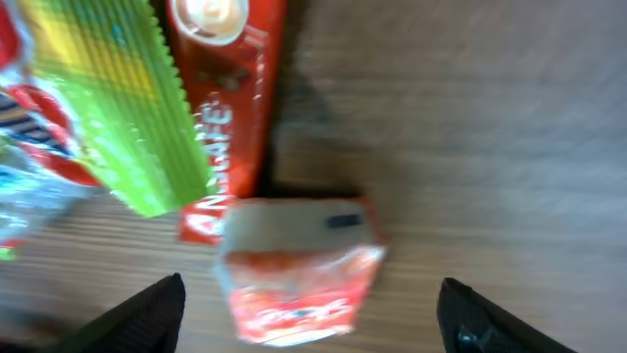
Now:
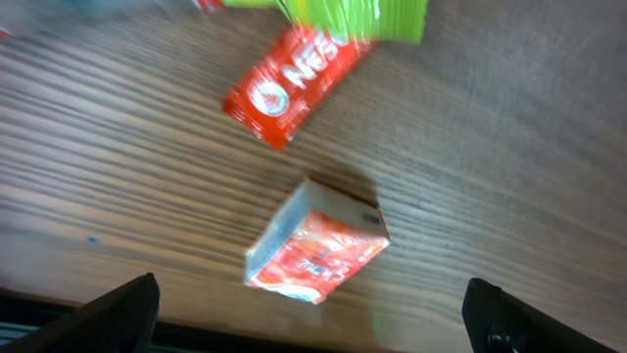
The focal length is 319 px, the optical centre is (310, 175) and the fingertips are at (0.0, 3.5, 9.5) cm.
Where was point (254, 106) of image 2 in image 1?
[201, 232]
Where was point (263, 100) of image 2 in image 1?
[203, 227]
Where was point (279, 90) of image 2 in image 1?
[208, 218]
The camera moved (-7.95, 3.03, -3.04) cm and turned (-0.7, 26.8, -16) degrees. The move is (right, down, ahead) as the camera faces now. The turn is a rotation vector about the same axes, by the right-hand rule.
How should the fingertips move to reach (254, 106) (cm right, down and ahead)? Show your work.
Same point in image 1: (201, 232)
Lens distortion: small
Without the rotation = (201, 232) rotated by (0.7, -26.8, 16) degrees = (-32, 178)
Parallax in x = -32 - 254 = -286 px
Pixels from centre = -32 - 310 = -342 px
Depth = (focal length * move right - pixels from centre * move ahead) / parallax = (319 * (-7.95) - (-342) * (-3.04)) / (-286) = (-2536.05 - 1039.68) / (-286) = -3575.73 / (-286) = 12.5 cm
Right of the camera = (x - centre x) * depth / focal length = (254 - 310) * 12.5 / 319 = -2.2 cm
Down from the camera = (y - centre y) * depth / focal length = (106 - 175) * 12.5 / 319 = -2.7 cm
Offset = (right, down, depth) - fingertips = (-2.2, -2.7, 12.5) - (0.0, 3.5, 9.5) = (-2.2, -6.2, 3.0) cm
Would closing now pinch that exact spot? no
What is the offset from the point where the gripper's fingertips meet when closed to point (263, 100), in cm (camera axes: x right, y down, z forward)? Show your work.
Same point in image 1: (203, 227)
Lens distortion: small
Without the rotation = (203, 227) rotated by (0.7, -26.8, 16) degrees = (-26, 172)
Parallax in x = -26 - 263 = -289 px
Pixels from centre = -26 - 310 = -336 px
Depth = (focal length * move right - pixels from centre * move ahead) / parallax = (319 * (-7.95) - (-336) * (-3.04)) / (-289) = (-2536.05 - 1021.44) / (-289) = -3557.49 / (-289) = 12.3 cm
Right of the camera = (x - centre x) * depth / focal length = (263 - 310) * 12.3 / 319 = -1.8 cm
Down from the camera = (y - centre y) * depth / focal length = (100 - 175) * 12.3 / 319 = -2.9 cm
Offset = (right, down, depth) - fingertips = (-1.8, -2.9, 12.3) - (0.0, 3.5, 9.5) = (-1.8, -6.4, 2.8) cm
Would closing now pinch that exact spot? no
